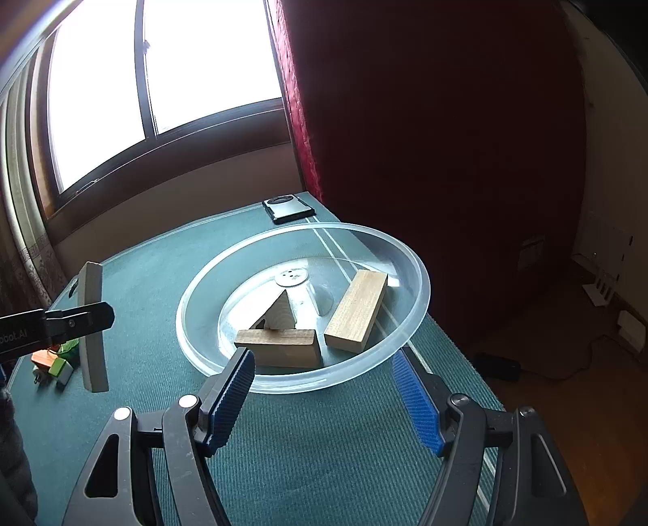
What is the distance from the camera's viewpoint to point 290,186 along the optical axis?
707 millimetres

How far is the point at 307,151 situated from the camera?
19.12 inches

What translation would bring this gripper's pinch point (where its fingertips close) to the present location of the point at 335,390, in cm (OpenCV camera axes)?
(0.6, 3.6, 3.1)

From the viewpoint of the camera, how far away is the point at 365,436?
130 millimetres

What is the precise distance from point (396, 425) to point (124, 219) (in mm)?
887

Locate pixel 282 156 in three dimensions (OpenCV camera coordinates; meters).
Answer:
(-0.128, -0.376, 0.660)

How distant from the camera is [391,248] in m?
0.25

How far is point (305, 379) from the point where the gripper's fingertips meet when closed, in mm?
20

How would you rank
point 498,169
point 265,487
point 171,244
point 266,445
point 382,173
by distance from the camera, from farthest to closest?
1. point 498,169
2. point 382,173
3. point 171,244
4. point 266,445
5. point 265,487

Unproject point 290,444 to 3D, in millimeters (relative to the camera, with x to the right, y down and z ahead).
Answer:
(-21, 99, 131)

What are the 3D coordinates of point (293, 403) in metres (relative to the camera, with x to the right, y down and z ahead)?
(-0.022, 0.081, 0.155)

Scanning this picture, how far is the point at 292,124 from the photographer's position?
0.53m

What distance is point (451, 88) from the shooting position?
0.42m

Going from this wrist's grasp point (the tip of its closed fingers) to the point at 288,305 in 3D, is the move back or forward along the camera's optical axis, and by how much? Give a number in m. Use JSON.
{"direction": "forward", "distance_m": 0.060}

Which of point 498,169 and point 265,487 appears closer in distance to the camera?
point 265,487

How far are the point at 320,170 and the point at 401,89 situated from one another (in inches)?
10.78

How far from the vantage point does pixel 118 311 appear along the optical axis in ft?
0.88

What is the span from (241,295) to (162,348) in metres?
0.10

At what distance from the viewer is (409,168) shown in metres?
0.51

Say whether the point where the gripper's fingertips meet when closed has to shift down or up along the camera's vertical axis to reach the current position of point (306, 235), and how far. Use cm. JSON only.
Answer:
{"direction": "up", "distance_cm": 9.9}

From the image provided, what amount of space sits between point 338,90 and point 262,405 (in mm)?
531

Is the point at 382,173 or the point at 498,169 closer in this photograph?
the point at 382,173

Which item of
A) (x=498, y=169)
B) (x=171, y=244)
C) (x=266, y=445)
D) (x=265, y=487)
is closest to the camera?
(x=265, y=487)

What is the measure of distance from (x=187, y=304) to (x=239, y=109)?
2.493 ft

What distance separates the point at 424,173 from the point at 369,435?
566mm

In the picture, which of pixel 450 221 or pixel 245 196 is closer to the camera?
pixel 450 221

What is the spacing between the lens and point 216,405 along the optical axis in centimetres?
7.2
